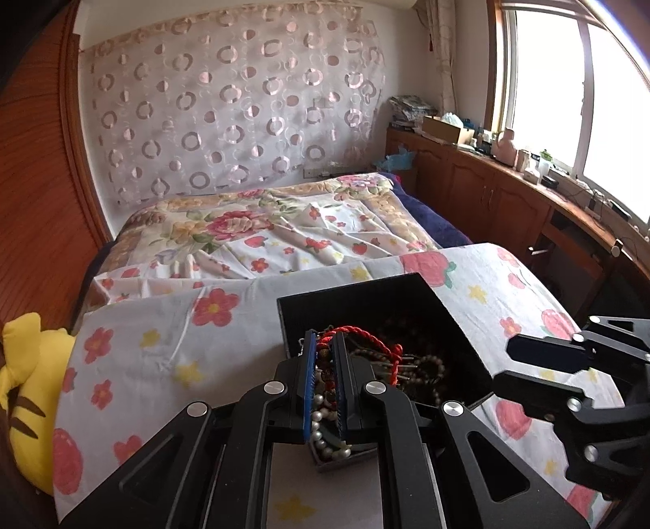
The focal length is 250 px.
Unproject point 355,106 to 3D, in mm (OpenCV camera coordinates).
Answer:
(238, -1325, 1604)

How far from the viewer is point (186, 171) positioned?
5.054 feet

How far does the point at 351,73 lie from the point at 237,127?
3.126 feet

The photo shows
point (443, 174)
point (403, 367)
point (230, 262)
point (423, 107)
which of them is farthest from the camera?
point (423, 107)

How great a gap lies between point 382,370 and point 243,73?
6.249 ft

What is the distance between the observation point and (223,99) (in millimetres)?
1306

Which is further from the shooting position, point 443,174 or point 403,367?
point 443,174

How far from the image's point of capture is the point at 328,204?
1063 millimetres

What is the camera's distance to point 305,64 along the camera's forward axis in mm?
1304

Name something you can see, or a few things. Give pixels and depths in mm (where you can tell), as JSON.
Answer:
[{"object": "pearl strand", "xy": [317, 416]}, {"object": "red cord bracelet", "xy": [366, 338]}, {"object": "black box", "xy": [354, 301], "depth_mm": 209}, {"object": "flowered sheet", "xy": [163, 350], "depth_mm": 207}]

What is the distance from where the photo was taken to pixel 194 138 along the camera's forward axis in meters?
1.406

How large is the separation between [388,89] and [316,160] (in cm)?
89.5

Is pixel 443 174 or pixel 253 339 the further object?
pixel 443 174

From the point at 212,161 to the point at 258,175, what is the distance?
382 millimetres

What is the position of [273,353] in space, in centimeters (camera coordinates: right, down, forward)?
(-4.6, 6.9, 21.5)

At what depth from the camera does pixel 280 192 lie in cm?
115.1

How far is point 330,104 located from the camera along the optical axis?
1.566 m

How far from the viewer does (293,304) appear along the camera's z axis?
0.192 meters
